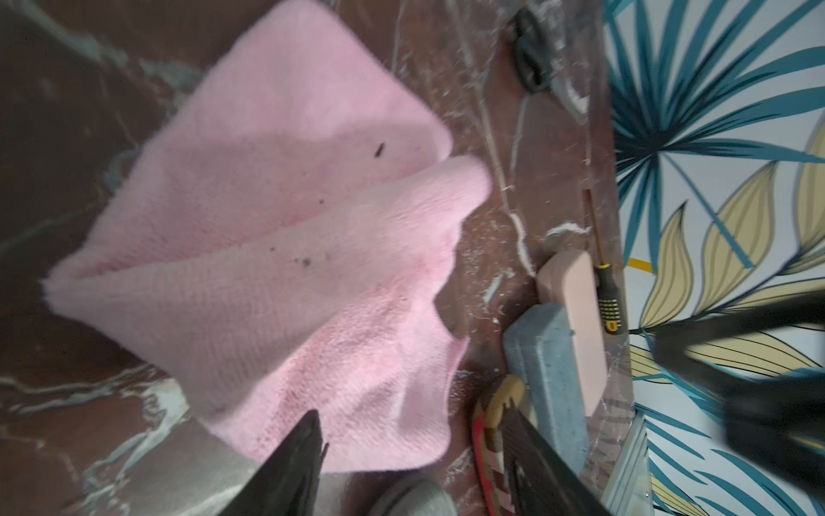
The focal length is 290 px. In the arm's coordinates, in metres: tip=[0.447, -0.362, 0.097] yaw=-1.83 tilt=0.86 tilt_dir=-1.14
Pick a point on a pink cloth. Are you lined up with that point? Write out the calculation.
Pink cloth: pixel (279, 164)
Spot straight below the gripper: (331, 371)
Error right in the picture ≈ -0.022 m
Error up in the picture ≈ 0.092 m
Picture right, in the arm's axes = (cos(yaw), sin(yaw)) = (cos(-1.83), sin(-1.83)) = (-0.256, -0.967)
Picture up, in the arm's axes = (-sin(yaw), cos(yaw)) = (0.967, -0.256)
Move = error right * picture right + error up * picture up = -0.022 * (-0.256, -0.967) + 0.092 * (0.967, -0.256) = (0.095, -0.002) m
Target = tip + move = (0.447, -0.362) + (0.095, -0.002) = (0.542, -0.364) m
Length of the move = sqrt(0.095^2 + (-0.002)^2) = 0.095 m
Lined up (within 0.02 m)? 0.095 >= 0.02, so no
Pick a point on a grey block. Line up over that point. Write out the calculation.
Grey block: pixel (539, 351)
Spot straight below the gripper: (331, 371)
Error right in the picture ≈ 0.167 m
Error up in the picture ≈ -0.018 m, ignoring height (the point only appears above the landing spot because of the viewpoint)
Picture right, in the arm's axes = (cos(yaw), sin(yaw)) = (cos(-1.83), sin(-1.83)) = (-0.256, -0.967)
Picture up, in the arm's axes = (-sin(yaw), cos(yaw)) = (0.967, -0.256)
Move = error right * picture right + error up * picture up = 0.167 * (-0.256, -0.967) + (-0.018) * (0.967, -0.256) = (-0.060, -0.157) m
Target = tip + move = (0.447, -0.362) + (-0.060, -0.157) = (0.387, -0.519) m
Length of the move = sqrt((-0.060)^2 + (-0.157)^2) = 0.168 m
Lined up already (within 0.02 m)? 0.168 >= 0.02, so no
